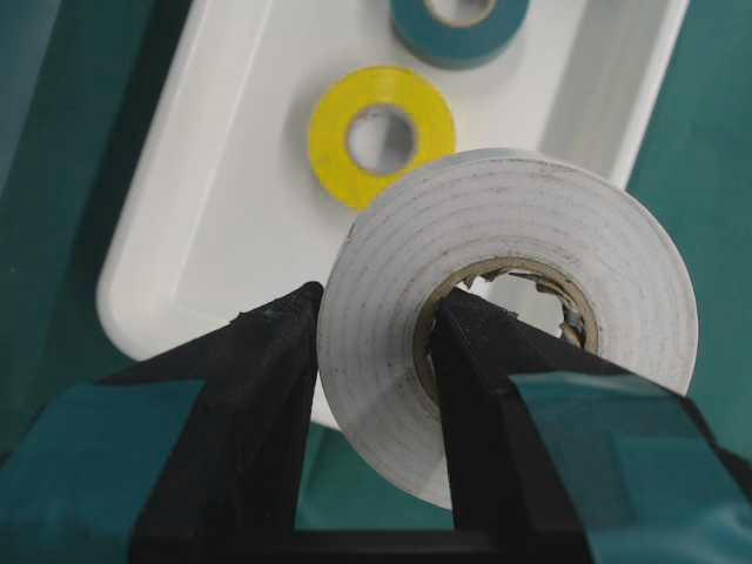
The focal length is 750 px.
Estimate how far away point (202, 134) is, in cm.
39.2
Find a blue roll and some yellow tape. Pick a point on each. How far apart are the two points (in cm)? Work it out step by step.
Blue roll: pixel (450, 46), depth ≈ 38.2 cm
Yellow tape: pixel (369, 87), depth ≈ 38.1 cm
Gap across the image ≈ 4.7 cm
Depth gap = 38.2 − 38.1 = 0.1 cm
Total distance = √(gap across the image² + depth gap²) = √(4.7² + 0.1²) = 4.7 cm
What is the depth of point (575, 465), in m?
0.085
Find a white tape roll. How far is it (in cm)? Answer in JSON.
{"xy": [478, 206], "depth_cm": 14.0}
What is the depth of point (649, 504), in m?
0.076
